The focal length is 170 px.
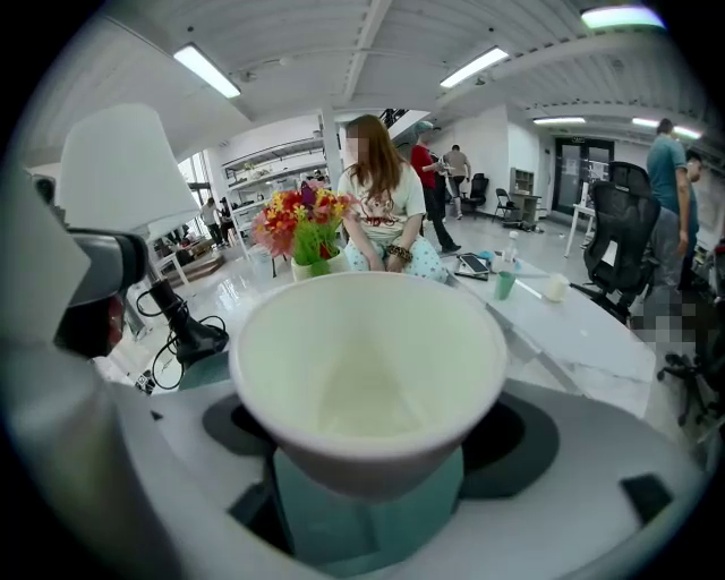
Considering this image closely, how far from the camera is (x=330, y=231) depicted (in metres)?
0.235

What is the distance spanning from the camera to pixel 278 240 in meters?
0.176

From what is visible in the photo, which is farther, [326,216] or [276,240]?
[326,216]

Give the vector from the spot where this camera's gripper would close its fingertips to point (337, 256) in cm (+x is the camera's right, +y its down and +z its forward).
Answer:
(-3.8, -10.1, 14.8)

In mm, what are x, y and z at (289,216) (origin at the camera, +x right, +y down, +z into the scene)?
(-86, -79, 172)

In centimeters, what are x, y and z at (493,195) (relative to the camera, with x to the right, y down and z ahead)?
(309.5, -226.7, 332.6)

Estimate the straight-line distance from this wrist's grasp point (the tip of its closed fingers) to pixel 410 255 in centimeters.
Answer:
73.7

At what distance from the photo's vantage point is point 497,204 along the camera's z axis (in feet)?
10.185

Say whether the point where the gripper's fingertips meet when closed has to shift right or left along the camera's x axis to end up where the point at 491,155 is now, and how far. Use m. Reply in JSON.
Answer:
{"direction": "right", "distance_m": 2.967}

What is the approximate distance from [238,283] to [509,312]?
3014mm

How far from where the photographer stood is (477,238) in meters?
2.553

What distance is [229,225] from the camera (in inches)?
146.07

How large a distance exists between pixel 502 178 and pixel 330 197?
15.850ft

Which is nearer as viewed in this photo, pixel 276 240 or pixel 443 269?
pixel 276 240

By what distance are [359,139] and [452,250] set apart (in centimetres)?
210.7

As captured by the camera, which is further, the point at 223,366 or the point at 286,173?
the point at 286,173

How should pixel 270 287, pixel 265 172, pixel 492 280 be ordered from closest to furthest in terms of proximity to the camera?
pixel 492 280 → pixel 270 287 → pixel 265 172

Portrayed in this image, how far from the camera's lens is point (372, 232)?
86.5cm

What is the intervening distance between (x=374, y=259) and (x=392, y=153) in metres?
0.530

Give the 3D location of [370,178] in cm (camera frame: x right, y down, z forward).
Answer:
(2.0, -53.9, 75.9)

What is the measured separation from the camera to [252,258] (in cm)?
286.9

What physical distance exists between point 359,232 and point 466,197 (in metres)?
4.592

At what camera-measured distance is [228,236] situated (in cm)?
379.4

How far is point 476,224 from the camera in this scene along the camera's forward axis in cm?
317.3

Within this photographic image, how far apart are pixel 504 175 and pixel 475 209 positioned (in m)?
1.202

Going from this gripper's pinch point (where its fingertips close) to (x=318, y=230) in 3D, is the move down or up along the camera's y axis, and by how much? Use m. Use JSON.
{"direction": "up", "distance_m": 0.130}

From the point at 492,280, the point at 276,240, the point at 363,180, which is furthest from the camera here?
the point at 363,180
